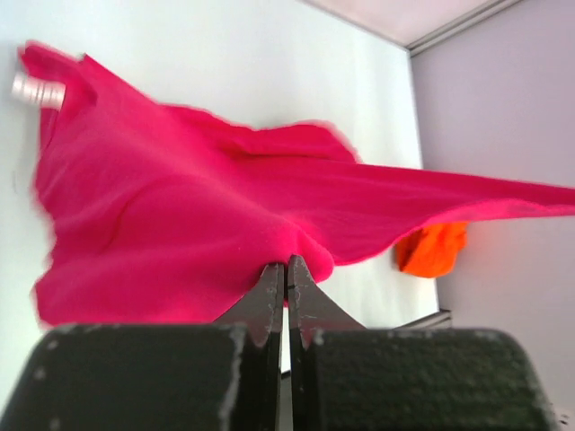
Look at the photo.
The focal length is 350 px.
How far does the camera sit from the point at (x=247, y=23)? No need to be exact.
=> 24 in
What's the range from the camera to the point at (x=167, y=49)? No need to be exact.
=> 20 in
Estimate how far from the lens the point at (x=308, y=121) is. No need to be exact.
=> 27 in
Work out whether the point at (x=234, y=21) or the point at (x=21, y=106) is the more distant one.
=> the point at (x=234, y=21)
If I'm looking through this camera, how far away is the point at (x=532, y=270)? No need to be exact.
=> 31 in
Camera-to-point at (x=440, y=24) range? No need to be exact.
=> 35 in
